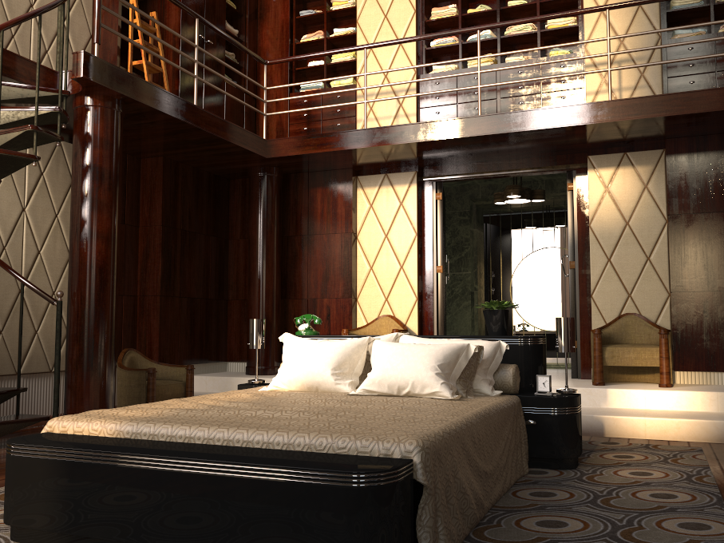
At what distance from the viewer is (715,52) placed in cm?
568

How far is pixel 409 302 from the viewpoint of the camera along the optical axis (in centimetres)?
643

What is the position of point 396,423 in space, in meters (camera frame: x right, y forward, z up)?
(0.12, 2.40, -0.52)

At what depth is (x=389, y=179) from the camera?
6.60 meters

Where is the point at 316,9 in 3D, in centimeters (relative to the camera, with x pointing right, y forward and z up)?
(-48, 745, 275)

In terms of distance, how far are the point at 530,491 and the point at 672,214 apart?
336cm

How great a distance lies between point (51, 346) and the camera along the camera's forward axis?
528 cm

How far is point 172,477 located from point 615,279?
4.57 meters

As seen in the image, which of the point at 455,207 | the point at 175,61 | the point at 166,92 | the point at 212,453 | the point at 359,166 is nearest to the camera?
the point at 212,453

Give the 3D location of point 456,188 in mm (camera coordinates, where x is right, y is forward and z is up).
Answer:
(1064, 8001, 934)

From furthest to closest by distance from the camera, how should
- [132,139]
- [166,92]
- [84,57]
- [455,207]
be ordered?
1. [455,207]
2. [132,139]
3. [166,92]
4. [84,57]

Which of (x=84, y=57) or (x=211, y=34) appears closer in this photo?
(x=84, y=57)

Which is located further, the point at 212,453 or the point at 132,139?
the point at 132,139

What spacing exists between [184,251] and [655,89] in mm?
4256

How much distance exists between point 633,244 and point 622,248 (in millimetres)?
91

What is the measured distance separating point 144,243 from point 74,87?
189 centimetres

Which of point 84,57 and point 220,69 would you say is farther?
point 220,69

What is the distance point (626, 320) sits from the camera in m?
5.60

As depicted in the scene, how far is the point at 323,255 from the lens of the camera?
6.69 metres

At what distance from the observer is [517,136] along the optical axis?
554 cm

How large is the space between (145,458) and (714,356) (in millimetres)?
4661

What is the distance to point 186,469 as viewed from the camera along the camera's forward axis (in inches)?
80.7

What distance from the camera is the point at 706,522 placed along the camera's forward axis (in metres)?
2.55
